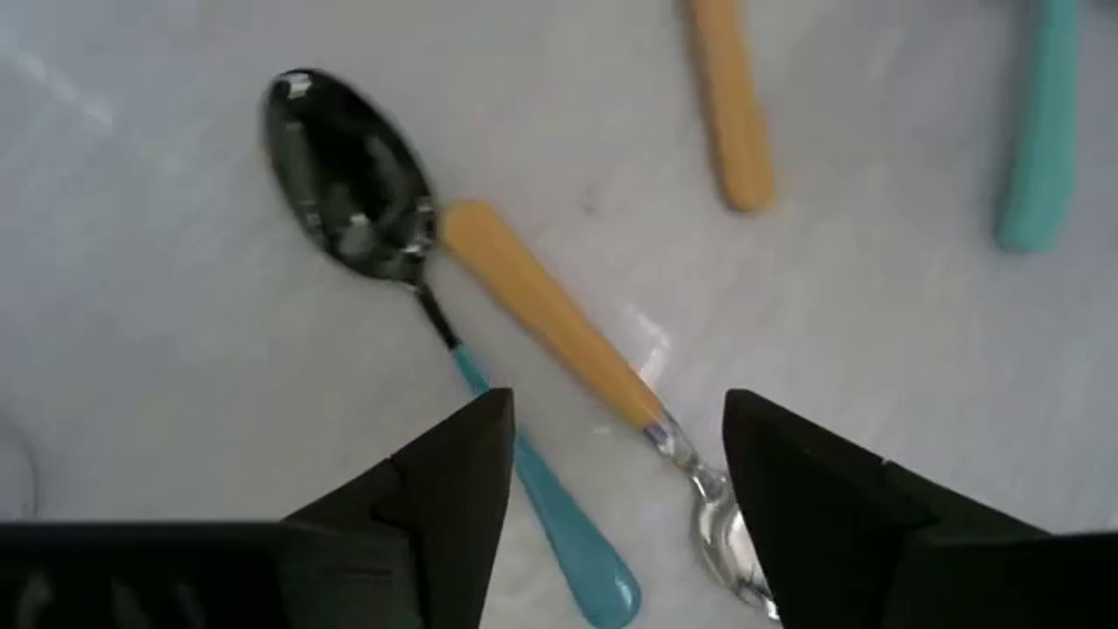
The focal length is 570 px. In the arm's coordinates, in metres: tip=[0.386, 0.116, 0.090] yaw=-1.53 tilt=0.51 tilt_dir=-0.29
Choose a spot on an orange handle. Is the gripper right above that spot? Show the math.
Orange handle: pixel (551, 332)
Where the gripper would land: (550, 401)
Offset right in the picture ≈ -0.001 m
Offset up in the picture ≈ 0.023 m
Picture right, in the arm's axes = (cos(yaw), sin(yaw)) = (cos(-1.53), sin(-1.53)) = (0.041, -0.999)
Picture up, in the arm's axes = (-sin(yaw), cos(yaw)) = (0.999, 0.041)
Move = offset right * picture right + offset up * picture up = -0.001 * (0.041, -0.999) + 0.023 * (0.999, 0.041) = (0.023, 0.002) m
New position = tip + move = (0.386, 0.116) + (0.023, 0.002) = (0.409, 0.118) m
Distance to move = sqrt(0.023^2 + 0.002^2) = 0.023 m
Lined up (within 0.02 m)? 0.023 >= 0.02, so no
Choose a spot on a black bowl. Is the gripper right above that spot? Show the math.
Black bowl: pixel (350, 175)
Where the gripper would land: (550, 401)
Offset right in the picture ≈ -0.064 m
Offset up in the picture ≈ 0.067 m
Picture right, in the arm's axes = (cos(yaw), sin(yaw)) = (cos(-1.53), sin(-1.53)) = (0.041, -0.999)
Picture up, in the arm's axes = (-sin(yaw), cos(yaw)) = (0.999, 0.041)
Move = offset right * picture right + offset up * picture up = -0.064 * (0.041, -0.999) + 0.067 * (0.999, 0.041) = (0.064, 0.067) m
New position = tip + move = (0.386, 0.116) + (0.064, 0.067) = (0.450, 0.183) m
Distance to move = sqrt(0.064^2 + 0.067^2) = 0.093 m
Lined up (within 0.02 m)? 0.093 >= 0.02, so no
